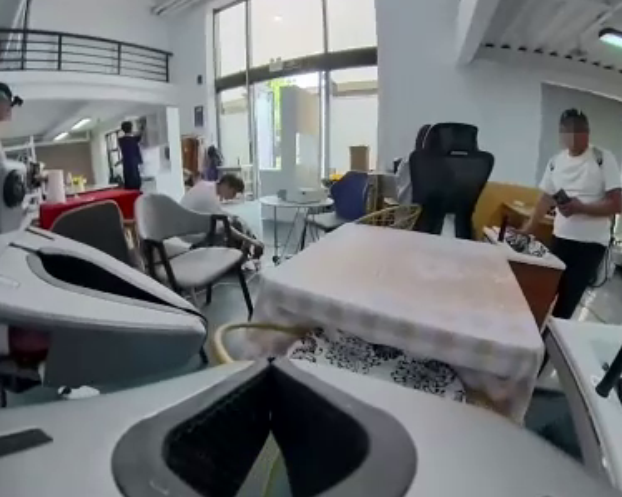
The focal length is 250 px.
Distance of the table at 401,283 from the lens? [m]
0.62 m, roughly.
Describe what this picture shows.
A bright, high-ceilinged room with large windows contains tables, assorted chairs and several people, with white and black robot parts in the foreground.
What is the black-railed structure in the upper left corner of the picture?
It is a balcony or upper level with a black metal railing.
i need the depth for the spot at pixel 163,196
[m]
Estimated at 1.22 m.
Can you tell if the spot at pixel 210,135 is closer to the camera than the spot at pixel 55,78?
no
